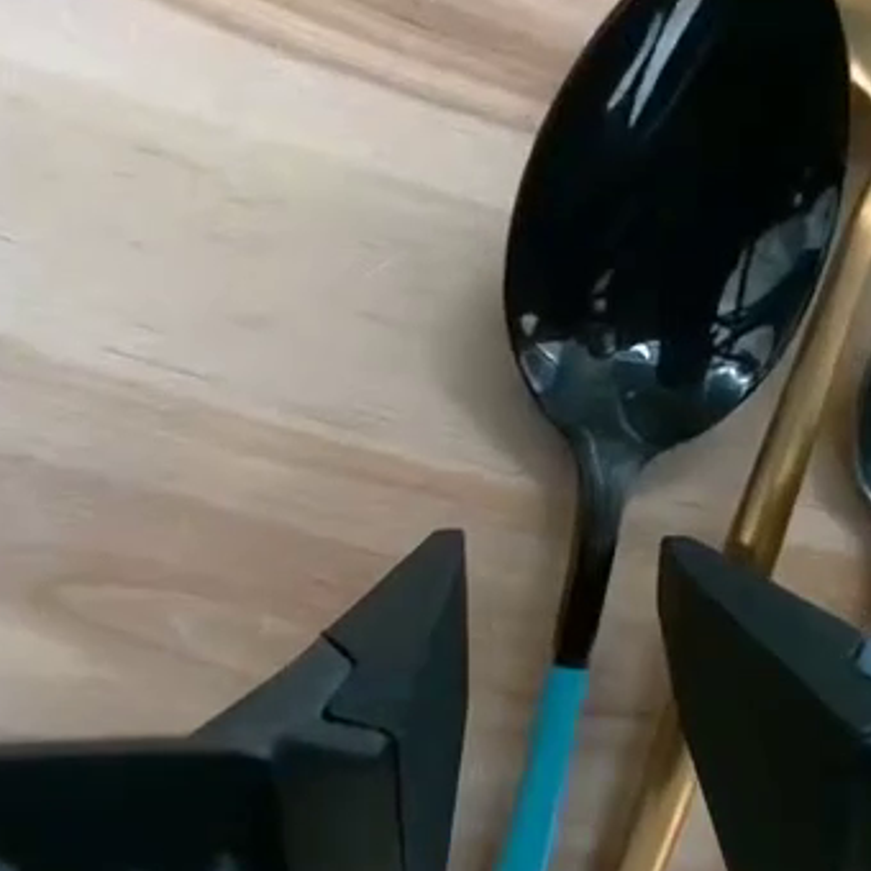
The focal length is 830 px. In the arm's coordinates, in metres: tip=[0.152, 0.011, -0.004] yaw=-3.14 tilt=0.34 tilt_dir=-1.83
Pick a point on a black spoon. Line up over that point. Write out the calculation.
Black spoon: at (677, 208)
Going straight down, the gripper lands at: (583, 556)
Error right in the picture ≈ 0.009 m
Error up in the picture ≈ 0.044 m
Picture right, in the arm's axes = (cos(yaw), sin(yaw)) = (cos(-3.14), sin(-3.14)) = (-1.000, -0.002)
Picture up, in the arm's axes = (-sin(yaw), cos(yaw)) = (0.002, -1.000)
Move = error right · picture right + error up · picture up = 0.009 · (-1.000, -0.002) + 0.044 · (0.002, -1.000) = (-0.009, -0.044) m
Goal = tip + move = (0.152, 0.011) + (-0.009, -0.044) = (0.143, -0.033) m
Length of the move = √((-0.009)² + (-0.044)²) = 0.045 m
Lined up already (within 0.02 m)? 0.045 ≥ 0.02, so no
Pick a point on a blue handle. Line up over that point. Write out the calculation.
Blue handle: at (552, 728)
Going straight down, the gripper lands at: (583, 556)
Error right in the picture ≈ -0.004 m
Error up in the picture ≈ -0.025 m
Picture right, in the arm's axes = (cos(yaw), sin(yaw)) = (cos(-3.14), sin(-3.14)) = (-1.000, -0.002)
Picture up, in the arm's axes = (-sin(yaw), cos(yaw)) = (0.002, -1.000)
Move = error right · picture right + error up · picture up = -0.004 · (-1.000, -0.002) + (-0.025) · (0.002, -1.000) = (0.004, 0.025) m
Goal = tip + move = (0.152, 0.011) + (0.004, 0.025) = (0.156, 0.036) m
Length of the move = √(0.004² + 0.025²) = 0.025 m
Lined up already (within 0.02 m)? 0.025 ≥ 0.02, so no
